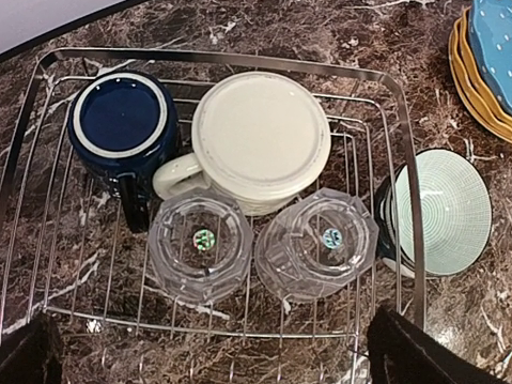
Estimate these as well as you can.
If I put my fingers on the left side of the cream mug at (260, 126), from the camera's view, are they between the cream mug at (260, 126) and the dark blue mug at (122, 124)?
yes
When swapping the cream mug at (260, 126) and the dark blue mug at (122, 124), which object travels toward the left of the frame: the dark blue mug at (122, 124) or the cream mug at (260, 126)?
the cream mug
